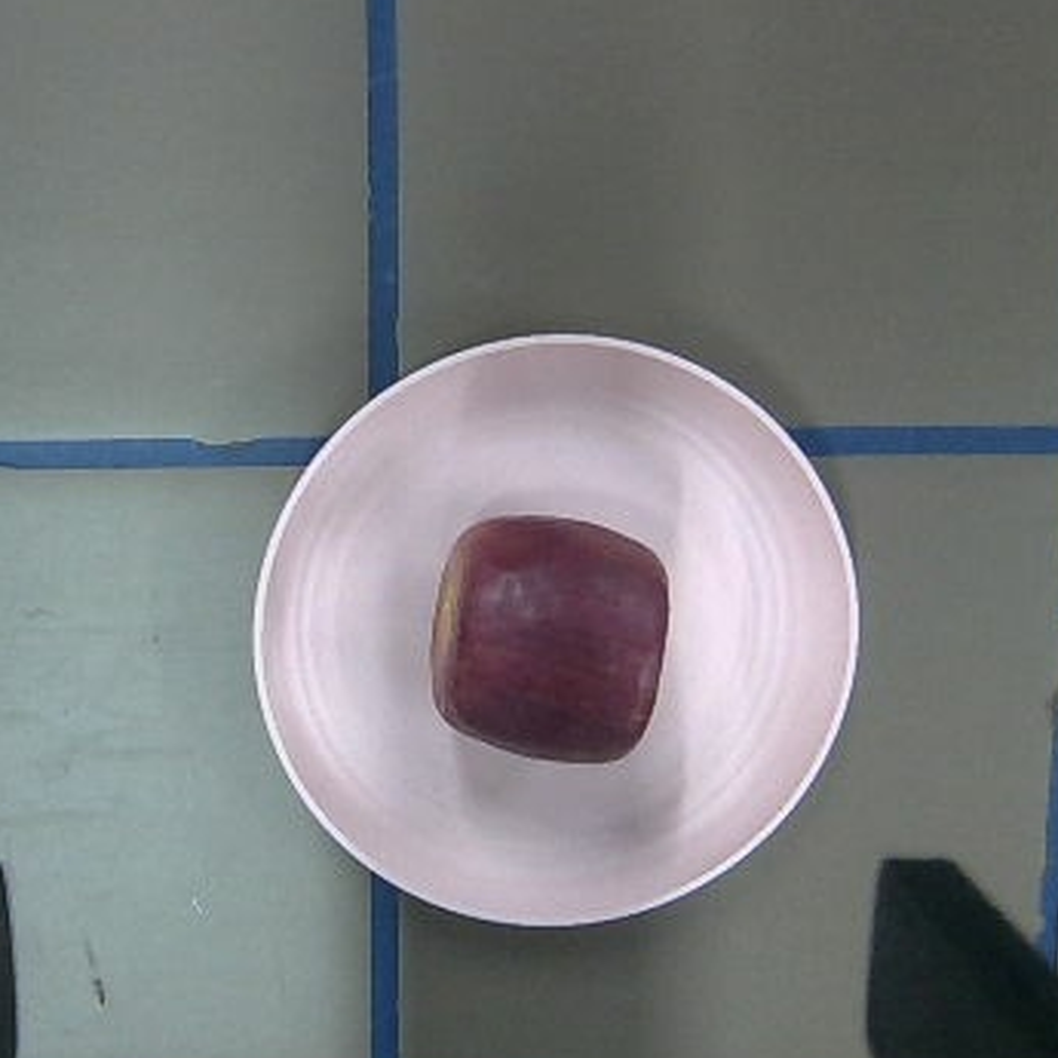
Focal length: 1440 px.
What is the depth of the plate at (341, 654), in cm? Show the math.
Physical size ≈ 19.6 cm
Opposite edges: (256, 631), (857, 631)
Size in the image = 857 − 256 = 601 px
Distance from the camera = focal length × physical size / size in the image = 1440 × 19.6 / 601 = 47.0 cm
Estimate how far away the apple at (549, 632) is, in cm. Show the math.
Physical size ≈ 7.2 cm
Opposite edges: (534, 760), (564, 520)
Size in the image = √((564 − 534)² + (760 − 520)²) = 242 px
Distance from the camera = focal length × physical size / size in the image = 1440 × 7.2 / 242 = 42.8 cm
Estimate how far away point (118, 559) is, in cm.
48.8
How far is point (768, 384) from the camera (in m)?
0.482
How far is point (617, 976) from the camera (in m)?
0.515
